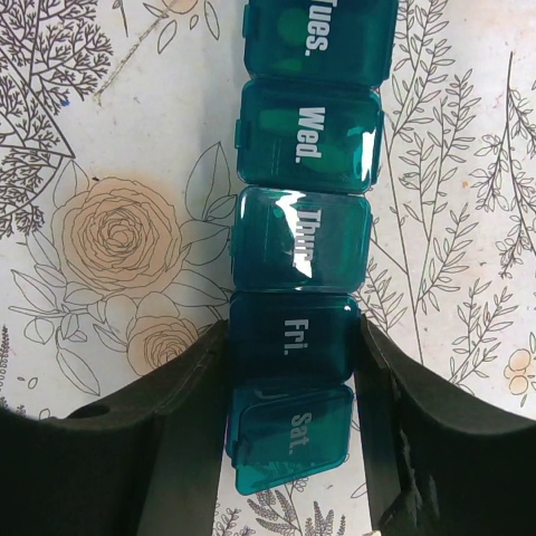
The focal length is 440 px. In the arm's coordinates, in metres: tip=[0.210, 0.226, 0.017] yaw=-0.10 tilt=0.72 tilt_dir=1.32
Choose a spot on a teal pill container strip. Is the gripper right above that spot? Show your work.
Teal pill container strip: at (306, 136)
Where the gripper would land: (294, 329)
Gap right in the image ≈ 0.001 m
Gap up in the image ≈ 0.060 m
Image right, in the arm's axes = (cos(yaw), sin(yaw)) = (cos(-0.10), sin(-0.10)) = (0.995, -0.100)
Image up, in the arm's axes = (-sin(yaw), cos(yaw)) = (0.100, 0.995)
Move = gap right × image right + gap up × image up = 0.001 × (0.995, -0.100) + 0.060 × (0.100, 0.995) = (0.007, 0.060) m
New position = tip + move = (0.210, 0.226) + (0.007, 0.060) = (0.217, 0.286) m
Length of the move = √(0.007² + 0.060²) = 0.060 m
Lined up (within 0.02 m)? 0.060 ≥ 0.02, so no
